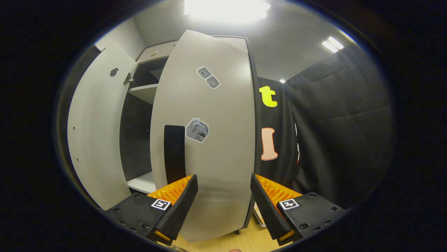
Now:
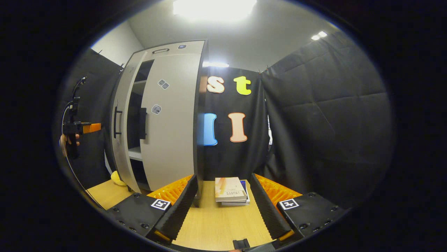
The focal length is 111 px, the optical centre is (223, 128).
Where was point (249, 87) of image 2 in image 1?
[274, 98]
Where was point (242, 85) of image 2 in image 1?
[267, 96]
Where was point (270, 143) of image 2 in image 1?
[298, 159]
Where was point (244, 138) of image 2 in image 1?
[275, 155]
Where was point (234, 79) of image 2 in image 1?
[259, 90]
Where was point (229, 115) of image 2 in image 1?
[259, 130]
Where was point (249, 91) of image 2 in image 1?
[275, 102]
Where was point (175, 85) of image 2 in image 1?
[223, 91]
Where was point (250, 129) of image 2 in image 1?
[279, 145]
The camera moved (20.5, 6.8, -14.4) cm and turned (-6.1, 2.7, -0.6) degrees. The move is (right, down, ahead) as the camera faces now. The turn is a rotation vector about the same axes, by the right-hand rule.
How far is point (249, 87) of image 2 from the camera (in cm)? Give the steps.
Same point in image 1: (274, 98)
Lens distortion: too large to triangulate
Estimated depth: about 119.7 cm
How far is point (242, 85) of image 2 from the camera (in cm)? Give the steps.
Same point in image 1: (267, 96)
Lens distortion: too large to triangulate
Estimated depth: about 118.0 cm
